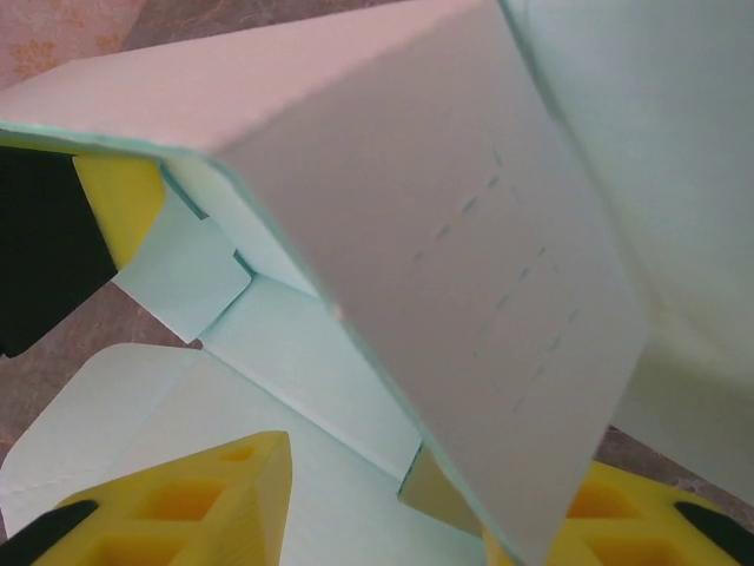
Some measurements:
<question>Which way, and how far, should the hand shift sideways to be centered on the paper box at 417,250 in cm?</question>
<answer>Roughly 0.3cm to the right for the paper box at 417,250.</answer>
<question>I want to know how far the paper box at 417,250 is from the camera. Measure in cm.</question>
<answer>It's 4.7cm away.</answer>
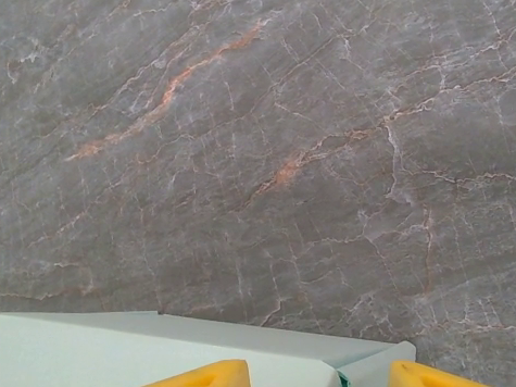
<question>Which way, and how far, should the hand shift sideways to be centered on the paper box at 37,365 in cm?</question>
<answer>Roughly 9.6cm to the left for the paper box at 37,365.</answer>
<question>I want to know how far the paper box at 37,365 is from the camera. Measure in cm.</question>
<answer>It's 14.4cm away.</answer>
